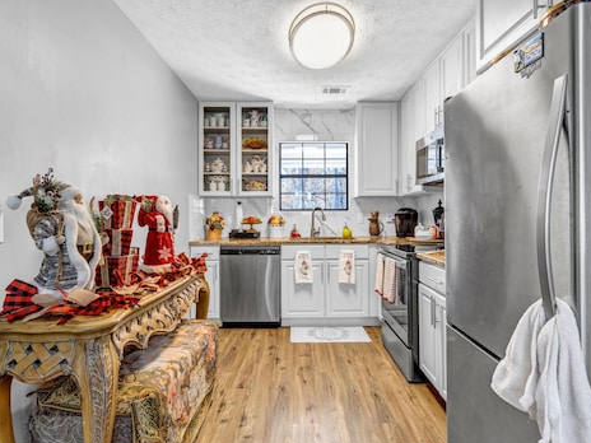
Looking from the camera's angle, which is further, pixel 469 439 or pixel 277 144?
pixel 277 144

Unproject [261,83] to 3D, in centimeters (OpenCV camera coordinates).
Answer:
(-33, -136, 374)

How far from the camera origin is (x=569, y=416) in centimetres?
88

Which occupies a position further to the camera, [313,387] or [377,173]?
[377,173]

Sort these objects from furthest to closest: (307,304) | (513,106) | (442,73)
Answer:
(307,304) > (442,73) > (513,106)

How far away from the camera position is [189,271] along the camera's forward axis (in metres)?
2.16

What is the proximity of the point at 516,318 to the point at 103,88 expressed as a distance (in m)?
2.34

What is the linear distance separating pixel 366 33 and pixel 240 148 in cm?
209

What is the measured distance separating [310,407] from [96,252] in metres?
1.58

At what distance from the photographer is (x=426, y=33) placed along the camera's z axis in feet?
8.92

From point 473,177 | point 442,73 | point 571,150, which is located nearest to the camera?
point 571,150

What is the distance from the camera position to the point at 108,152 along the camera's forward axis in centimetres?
229

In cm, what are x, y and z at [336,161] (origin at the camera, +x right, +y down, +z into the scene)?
(52, -75, 473)

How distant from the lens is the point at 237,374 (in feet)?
9.38

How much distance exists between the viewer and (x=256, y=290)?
4.03 m

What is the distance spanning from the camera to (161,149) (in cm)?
320

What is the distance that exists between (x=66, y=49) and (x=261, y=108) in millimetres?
2784

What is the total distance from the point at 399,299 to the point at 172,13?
258 cm

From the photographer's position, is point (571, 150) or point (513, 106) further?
point (513, 106)

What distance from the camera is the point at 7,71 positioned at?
1.50 metres

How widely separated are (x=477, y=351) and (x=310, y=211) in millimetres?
3416

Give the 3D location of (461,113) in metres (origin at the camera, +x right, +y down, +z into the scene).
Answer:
(0.64, -0.41, 1.45)

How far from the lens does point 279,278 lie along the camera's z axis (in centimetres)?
405
